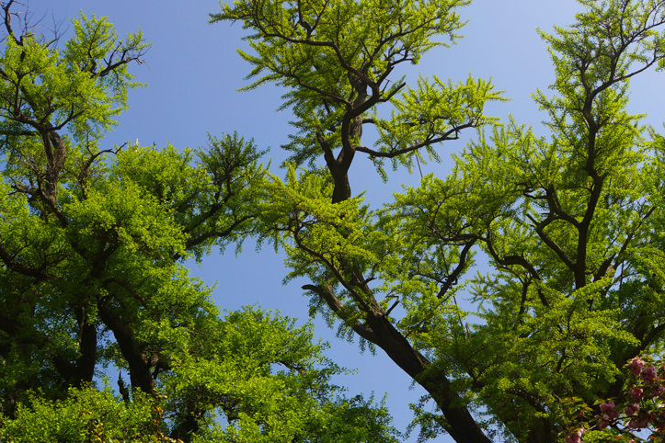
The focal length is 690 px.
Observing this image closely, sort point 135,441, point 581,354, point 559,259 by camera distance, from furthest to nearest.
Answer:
point 559,259 > point 581,354 > point 135,441

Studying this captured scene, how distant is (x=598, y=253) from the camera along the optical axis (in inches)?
631

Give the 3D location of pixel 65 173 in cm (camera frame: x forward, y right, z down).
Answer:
(2089, -793, -141)

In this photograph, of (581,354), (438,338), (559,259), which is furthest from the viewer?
(559,259)

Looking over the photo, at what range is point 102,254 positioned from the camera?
16.4 m

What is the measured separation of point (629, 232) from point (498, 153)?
3.82 m

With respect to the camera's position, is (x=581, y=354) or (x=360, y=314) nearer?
(x=581, y=354)

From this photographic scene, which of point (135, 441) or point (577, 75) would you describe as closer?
point (135, 441)

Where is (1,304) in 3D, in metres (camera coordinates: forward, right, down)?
(17.53, -8.33, 2.12)

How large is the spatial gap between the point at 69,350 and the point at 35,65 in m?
7.52

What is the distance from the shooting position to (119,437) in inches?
427

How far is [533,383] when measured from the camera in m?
11.0

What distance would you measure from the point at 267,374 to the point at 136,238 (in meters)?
4.54

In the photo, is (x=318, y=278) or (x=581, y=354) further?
(x=318, y=278)

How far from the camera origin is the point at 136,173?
63.6 ft

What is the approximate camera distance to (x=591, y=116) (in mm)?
13432

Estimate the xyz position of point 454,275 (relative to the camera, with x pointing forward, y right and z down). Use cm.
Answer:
(1678, 302, 133)

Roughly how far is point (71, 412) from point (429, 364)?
718 cm

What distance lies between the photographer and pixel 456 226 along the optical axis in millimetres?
14968

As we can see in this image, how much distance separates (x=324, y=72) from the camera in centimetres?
1731

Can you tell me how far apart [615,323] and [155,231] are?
10.7 m

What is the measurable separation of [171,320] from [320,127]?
6.08m

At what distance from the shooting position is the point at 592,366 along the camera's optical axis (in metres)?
10.7
